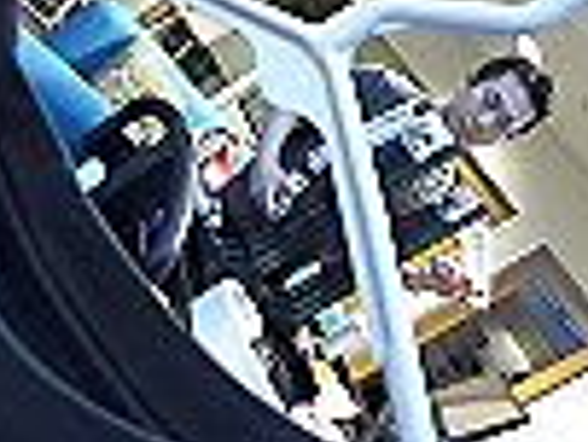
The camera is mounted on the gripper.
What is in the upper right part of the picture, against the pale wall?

It is the head of a person with dark hair.

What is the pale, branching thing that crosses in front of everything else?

A pale forked bar or frame

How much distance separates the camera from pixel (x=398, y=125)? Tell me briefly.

Close to 43.4 inches.

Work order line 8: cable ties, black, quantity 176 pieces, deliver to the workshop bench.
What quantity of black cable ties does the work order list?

The work order lists 176 pieces.

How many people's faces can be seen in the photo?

One face can be seen.

